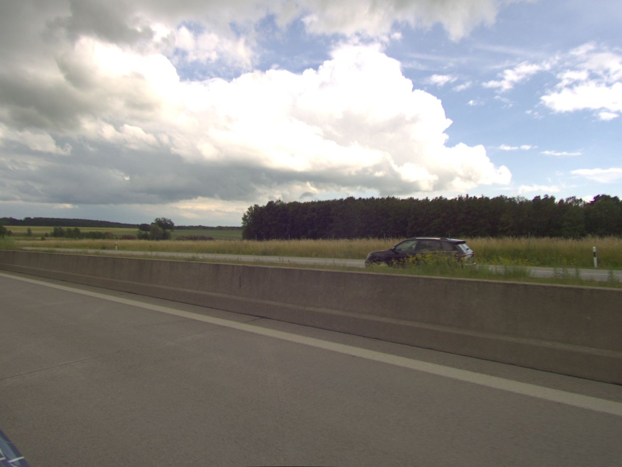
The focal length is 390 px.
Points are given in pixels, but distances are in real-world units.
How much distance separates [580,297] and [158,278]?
841 cm

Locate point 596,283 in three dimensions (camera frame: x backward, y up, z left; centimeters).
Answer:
(-484, -59, -342)

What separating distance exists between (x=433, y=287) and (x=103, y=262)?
9988 mm

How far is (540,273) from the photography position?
6059 millimetres

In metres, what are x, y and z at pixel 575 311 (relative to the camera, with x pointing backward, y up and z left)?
(-4.25, -0.80, -2.80)

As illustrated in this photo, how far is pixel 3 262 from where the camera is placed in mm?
18099

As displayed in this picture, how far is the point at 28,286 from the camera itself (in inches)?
466

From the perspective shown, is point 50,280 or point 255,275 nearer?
point 255,275

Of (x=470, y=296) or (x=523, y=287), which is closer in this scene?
(x=523, y=287)

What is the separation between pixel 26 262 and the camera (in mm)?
15960

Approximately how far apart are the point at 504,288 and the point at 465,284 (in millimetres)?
442

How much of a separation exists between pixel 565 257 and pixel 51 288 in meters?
12.8

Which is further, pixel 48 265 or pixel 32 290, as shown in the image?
pixel 48 265

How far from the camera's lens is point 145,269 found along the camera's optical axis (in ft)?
32.3

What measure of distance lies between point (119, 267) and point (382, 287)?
823cm

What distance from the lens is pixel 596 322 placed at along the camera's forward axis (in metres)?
4.20

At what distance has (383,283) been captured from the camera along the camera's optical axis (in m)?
5.67

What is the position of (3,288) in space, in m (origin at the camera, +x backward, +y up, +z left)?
(-11.38, -1.61, 9.38)

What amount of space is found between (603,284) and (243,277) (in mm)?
5562

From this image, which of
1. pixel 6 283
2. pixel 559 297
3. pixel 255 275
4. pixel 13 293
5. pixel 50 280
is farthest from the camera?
pixel 50 280

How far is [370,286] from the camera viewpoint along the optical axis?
5755 mm

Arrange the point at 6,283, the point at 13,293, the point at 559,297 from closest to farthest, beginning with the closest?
the point at 559,297
the point at 13,293
the point at 6,283

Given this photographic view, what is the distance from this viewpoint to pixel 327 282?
6250mm
